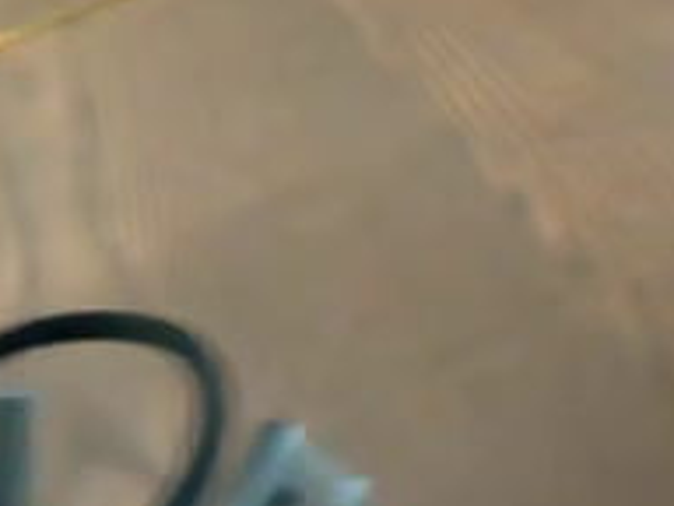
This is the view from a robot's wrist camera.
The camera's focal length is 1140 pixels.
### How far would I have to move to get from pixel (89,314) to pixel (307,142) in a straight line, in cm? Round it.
Going straight from pixel (89,314) to pixel (307,142) covers 16 centimeters.

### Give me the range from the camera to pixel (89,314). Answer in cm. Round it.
The distance between the lens and pixel (89,314) is 57 centimeters.

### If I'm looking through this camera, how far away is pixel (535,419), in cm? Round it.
The depth of pixel (535,419) is 43 centimeters.

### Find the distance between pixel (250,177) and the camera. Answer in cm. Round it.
The image puts pixel (250,177) at a depth of 62 centimeters.

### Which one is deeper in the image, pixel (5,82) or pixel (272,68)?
Of pixel (272,68) and pixel (5,82), the one with the larger depth is pixel (5,82).

